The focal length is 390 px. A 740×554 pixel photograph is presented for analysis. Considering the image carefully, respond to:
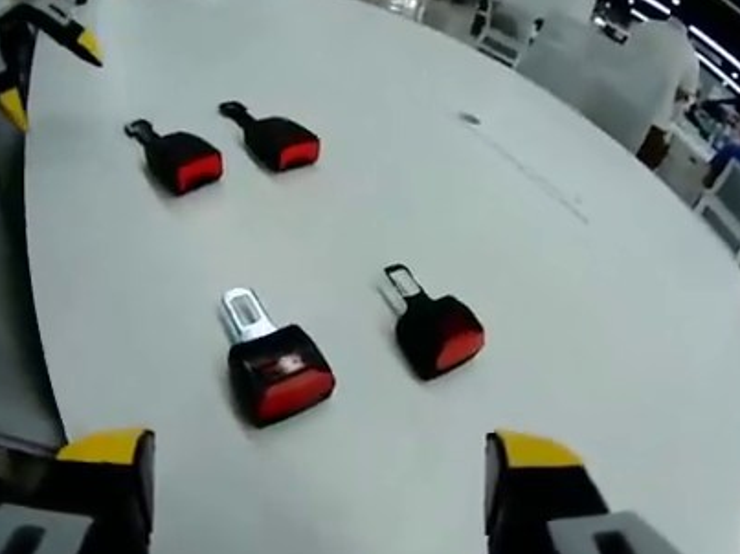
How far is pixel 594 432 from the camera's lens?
25.8cm

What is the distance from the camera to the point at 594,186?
0.571 metres

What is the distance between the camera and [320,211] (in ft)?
1.073

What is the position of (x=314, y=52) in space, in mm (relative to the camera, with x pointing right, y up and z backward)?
(-87, 413, -626)

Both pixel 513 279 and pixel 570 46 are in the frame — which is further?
pixel 570 46

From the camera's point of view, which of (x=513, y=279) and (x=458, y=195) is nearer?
(x=513, y=279)

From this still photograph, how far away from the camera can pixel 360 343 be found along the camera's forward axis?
0.831 ft

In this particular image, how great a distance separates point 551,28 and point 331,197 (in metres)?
1.116

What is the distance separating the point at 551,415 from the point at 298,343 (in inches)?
7.72

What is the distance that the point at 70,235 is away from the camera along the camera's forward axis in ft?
0.770

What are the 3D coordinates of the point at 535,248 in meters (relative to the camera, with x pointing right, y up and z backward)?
(0.176, 0.028, -0.386)

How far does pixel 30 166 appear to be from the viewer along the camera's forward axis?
0.874 ft

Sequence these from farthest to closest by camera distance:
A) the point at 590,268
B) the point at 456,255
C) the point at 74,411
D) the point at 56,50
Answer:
the point at 56,50
the point at 590,268
the point at 456,255
the point at 74,411

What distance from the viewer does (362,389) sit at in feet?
0.761

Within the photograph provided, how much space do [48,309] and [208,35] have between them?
63.9 cm

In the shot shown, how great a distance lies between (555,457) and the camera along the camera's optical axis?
0.092m

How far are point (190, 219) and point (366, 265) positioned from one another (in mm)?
144

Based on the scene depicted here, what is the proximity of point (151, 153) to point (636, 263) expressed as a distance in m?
0.596

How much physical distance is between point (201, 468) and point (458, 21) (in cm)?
495.1

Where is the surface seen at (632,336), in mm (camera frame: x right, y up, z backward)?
(287, -64, -347)

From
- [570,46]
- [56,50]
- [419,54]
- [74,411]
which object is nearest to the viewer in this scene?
[74,411]

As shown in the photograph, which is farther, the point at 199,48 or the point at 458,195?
the point at 199,48

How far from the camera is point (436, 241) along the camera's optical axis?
0.343 metres
